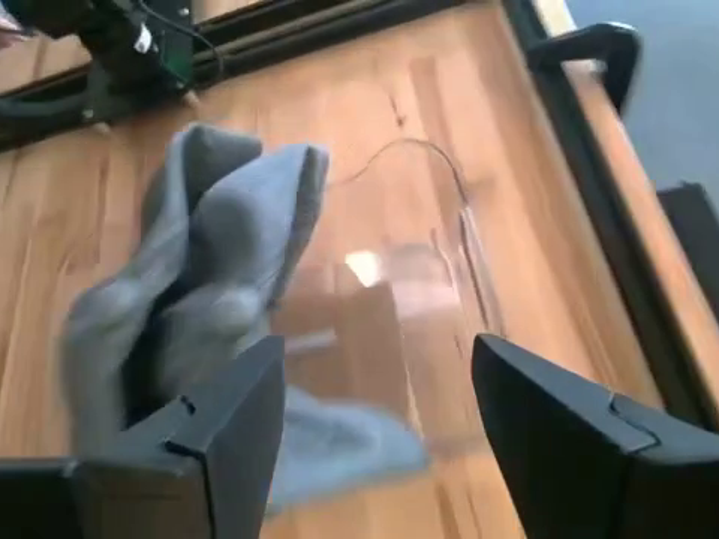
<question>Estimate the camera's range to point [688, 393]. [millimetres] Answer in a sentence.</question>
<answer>The depth of point [688, 393] is 289 millimetres.</answer>
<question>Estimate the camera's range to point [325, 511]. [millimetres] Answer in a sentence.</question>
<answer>The depth of point [325, 511] is 309 millimetres.</answer>
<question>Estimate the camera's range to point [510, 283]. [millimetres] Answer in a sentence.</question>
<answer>The depth of point [510, 283] is 345 millimetres.</answer>
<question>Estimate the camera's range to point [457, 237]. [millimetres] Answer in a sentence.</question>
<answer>The depth of point [457, 237] is 369 millimetres.</answer>
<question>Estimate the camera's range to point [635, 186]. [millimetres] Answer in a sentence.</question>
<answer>The depth of point [635, 186] is 347 millimetres.</answer>
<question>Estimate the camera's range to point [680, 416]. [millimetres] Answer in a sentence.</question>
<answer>The depth of point [680, 416] is 285 millimetres.</answer>
